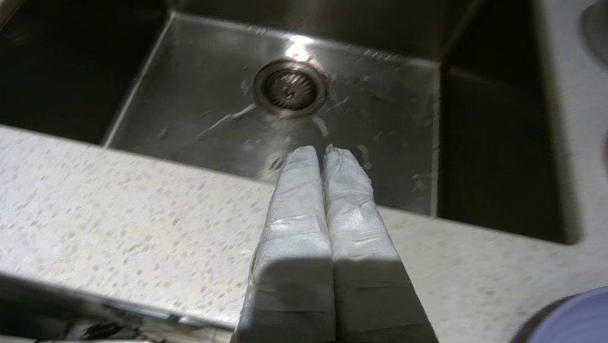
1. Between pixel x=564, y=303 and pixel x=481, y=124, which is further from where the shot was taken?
Pixel x=481, y=124 is deeper.
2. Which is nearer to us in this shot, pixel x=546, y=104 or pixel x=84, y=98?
Pixel x=546, y=104 sits closer.
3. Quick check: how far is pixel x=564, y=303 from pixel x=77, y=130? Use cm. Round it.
~52cm
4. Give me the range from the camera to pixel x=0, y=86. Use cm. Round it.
Somewhere near 34cm.
